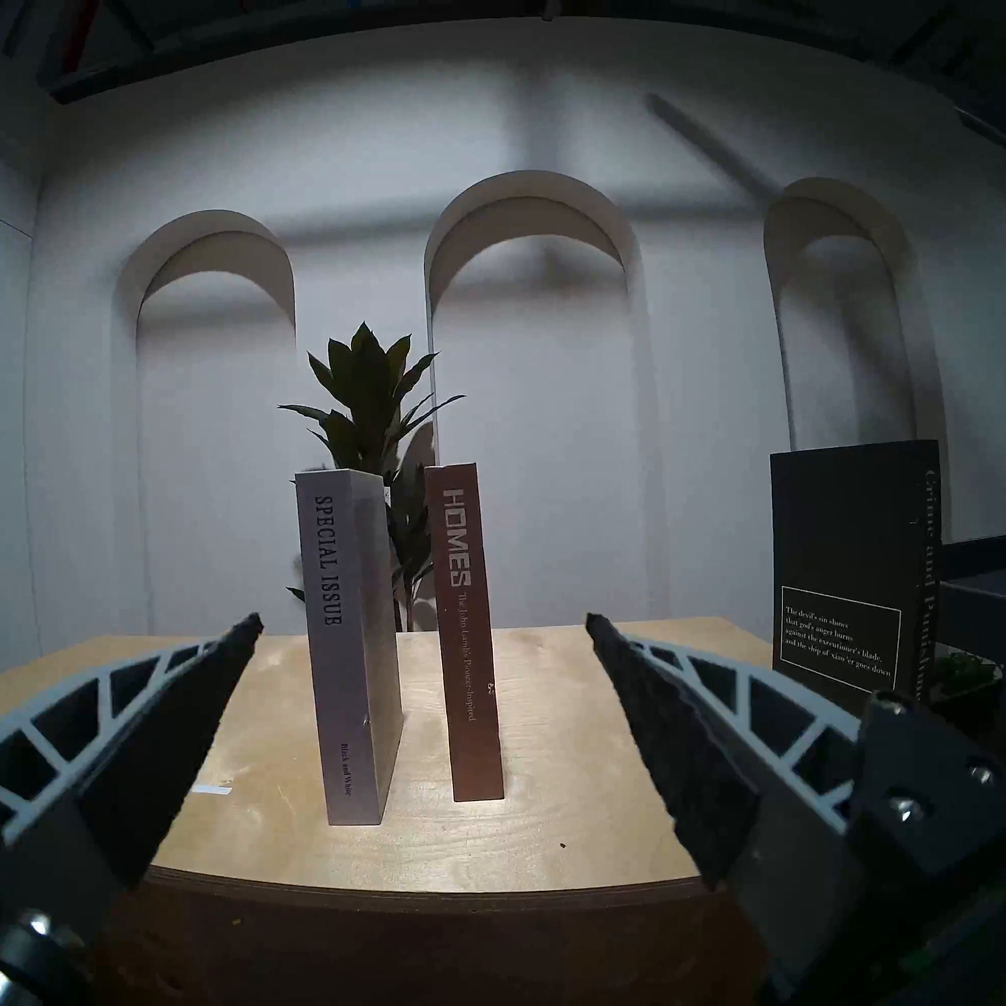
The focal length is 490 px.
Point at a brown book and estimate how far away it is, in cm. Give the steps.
Pixel: (450, 483)
Endpoints: (450, 465), (480, 799)
Size in pixels = sqrt((480 - 450)**2 + (799 - 465)**2) = 335 px
Physical size ~ 27.0 cm
Depth = focal length * physical size / size in pixels = 490 * 27.0 / 335 = 39.5 cm
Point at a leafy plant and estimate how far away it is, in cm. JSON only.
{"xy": [368, 379], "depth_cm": 146.3}
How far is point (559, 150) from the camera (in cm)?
171.9
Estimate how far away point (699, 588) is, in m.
1.688
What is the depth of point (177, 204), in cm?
182.6
